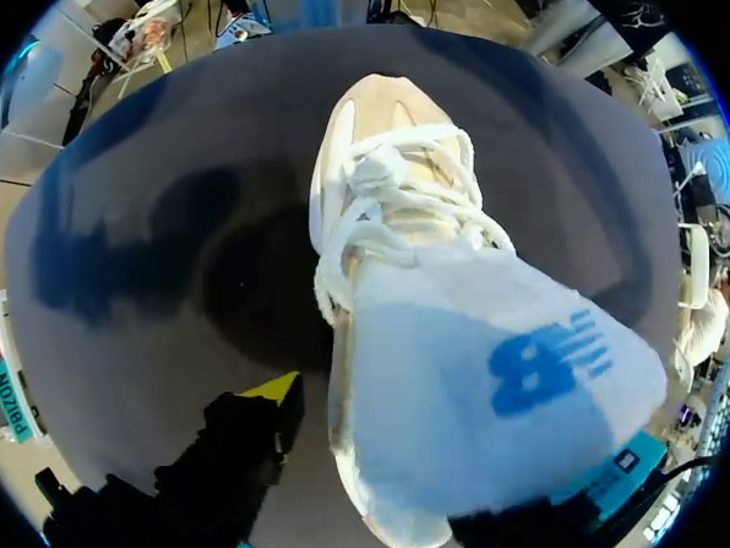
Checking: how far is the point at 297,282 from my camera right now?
Approximately 17.9 centimetres

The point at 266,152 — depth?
Approximately 17.0 centimetres

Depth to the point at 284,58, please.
Approximately 16.4 centimetres

